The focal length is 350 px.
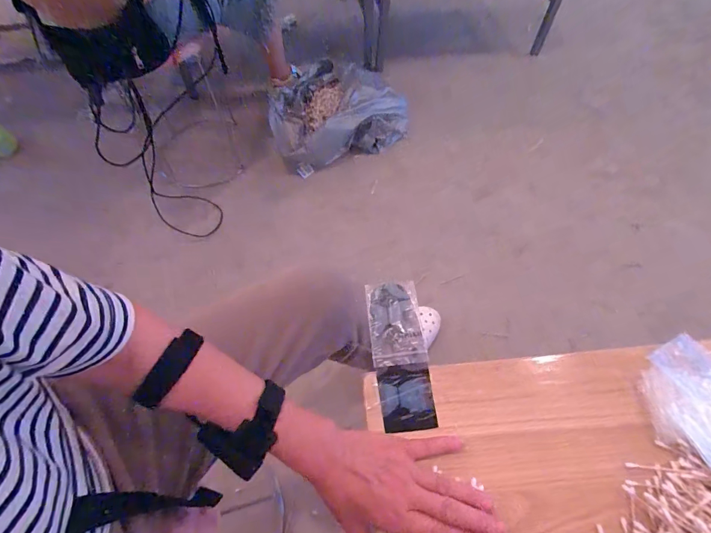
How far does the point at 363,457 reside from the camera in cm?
35.0

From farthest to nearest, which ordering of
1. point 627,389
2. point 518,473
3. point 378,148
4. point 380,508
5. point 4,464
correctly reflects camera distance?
point 378,148 → point 627,389 → point 518,473 → point 380,508 → point 4,464

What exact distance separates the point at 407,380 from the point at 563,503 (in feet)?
0.63

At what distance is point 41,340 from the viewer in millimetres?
223

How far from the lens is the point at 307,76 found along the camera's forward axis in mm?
1316

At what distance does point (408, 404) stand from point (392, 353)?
0.06 metres

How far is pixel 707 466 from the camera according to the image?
35.4cm

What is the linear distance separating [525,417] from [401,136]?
1.13 m

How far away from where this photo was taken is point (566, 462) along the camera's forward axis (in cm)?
37.4

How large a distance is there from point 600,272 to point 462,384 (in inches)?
36.04

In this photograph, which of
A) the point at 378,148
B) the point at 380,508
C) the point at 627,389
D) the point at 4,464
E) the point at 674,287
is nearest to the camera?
the point at 4,464

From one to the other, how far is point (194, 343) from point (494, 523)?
1.090 feet

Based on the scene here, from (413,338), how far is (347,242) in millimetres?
814

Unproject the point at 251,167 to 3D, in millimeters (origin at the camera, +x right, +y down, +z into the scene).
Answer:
(-376, -357, 1270)

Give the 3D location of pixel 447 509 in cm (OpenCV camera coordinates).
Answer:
(8.7, 23.1, 33.5)

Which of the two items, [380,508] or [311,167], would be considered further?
[311,167]

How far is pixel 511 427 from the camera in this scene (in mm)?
392

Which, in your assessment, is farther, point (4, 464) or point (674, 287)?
point (674, 287)

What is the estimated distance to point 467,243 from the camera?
1.09 meters

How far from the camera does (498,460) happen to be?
0.38m

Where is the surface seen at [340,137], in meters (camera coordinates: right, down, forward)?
(-0.051, -0.450, 1.228)

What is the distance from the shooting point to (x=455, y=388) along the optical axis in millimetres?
411

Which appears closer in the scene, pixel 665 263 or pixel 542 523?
pixel 542 523
